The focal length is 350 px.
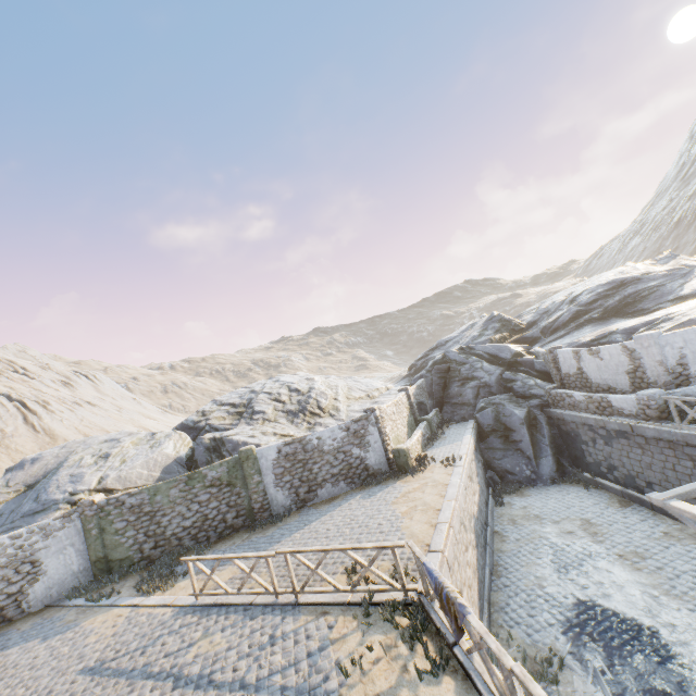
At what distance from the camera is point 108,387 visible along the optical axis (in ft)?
237

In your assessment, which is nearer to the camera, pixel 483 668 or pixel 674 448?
pixel 483 668

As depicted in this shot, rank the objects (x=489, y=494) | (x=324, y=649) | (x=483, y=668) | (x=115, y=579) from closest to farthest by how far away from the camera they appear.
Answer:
(x=483, y=668)
(x=324, y=649)
(x=115, y=579)
(x=489, y=494)

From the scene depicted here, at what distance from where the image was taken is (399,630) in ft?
22.1

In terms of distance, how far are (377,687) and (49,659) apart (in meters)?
9.64

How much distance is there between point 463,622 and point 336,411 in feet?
59.6

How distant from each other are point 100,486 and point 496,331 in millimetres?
28398

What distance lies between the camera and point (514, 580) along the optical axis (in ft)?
38.9

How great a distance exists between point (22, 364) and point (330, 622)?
7757 cm

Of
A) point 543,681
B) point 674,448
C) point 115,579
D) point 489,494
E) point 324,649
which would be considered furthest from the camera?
point 489,494

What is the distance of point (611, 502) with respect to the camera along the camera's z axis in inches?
576

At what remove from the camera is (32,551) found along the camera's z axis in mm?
13008

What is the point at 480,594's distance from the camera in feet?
35.1

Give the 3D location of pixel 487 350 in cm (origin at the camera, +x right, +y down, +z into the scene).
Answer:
(961, 19, 2392)

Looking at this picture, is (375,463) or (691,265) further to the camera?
(691,265)

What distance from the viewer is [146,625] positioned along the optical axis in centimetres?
955

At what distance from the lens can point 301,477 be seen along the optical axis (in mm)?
15383

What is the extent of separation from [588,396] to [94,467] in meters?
23.7

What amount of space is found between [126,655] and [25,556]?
25.9 ft

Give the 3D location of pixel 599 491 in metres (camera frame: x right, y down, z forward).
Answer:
(11.45, 6.50, 15.83)

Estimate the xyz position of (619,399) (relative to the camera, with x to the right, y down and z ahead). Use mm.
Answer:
(11245, 2141, 14422)

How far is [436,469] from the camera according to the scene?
15.1m

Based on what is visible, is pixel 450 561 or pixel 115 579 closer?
pixel 450 561
